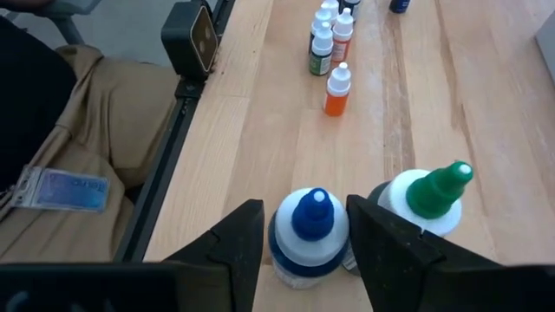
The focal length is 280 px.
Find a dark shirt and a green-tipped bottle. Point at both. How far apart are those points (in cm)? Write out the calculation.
Dark shirt: pixel (37, 74), depth ≈ 46.5 cm
Green-tipped bottle: pixel (436, 190), depth ≈ 9.0 cm
Offset in the image plane ≈ 47.7 cm
Depth offset = 46.5 - 9.0 = 37.5 cm
Straight-line distance = sqrt(offset in the image plane^2 + depth offset^2) = sqrt(47.7^2 + 37.5^2) = 60.7 cm
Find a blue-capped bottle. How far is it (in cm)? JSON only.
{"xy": [309, 222], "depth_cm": 9.2}
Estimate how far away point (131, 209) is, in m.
0.487
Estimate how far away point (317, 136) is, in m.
0.231
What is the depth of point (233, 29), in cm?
29.8
